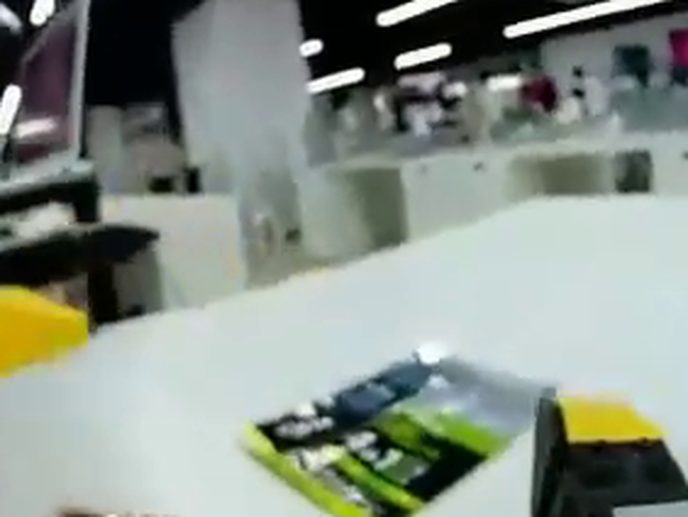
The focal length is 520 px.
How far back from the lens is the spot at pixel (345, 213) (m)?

Approx. 3.644 meters.

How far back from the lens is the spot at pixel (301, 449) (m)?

Approx. 0.280 meters.

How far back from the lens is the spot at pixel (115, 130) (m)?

Approx. 4.569 meters.

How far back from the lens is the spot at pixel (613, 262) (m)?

Approx. 0.533 meters.

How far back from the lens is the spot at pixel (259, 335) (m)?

Approx. 0.486 meters.

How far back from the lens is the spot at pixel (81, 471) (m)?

Approx. 0.259 meters.

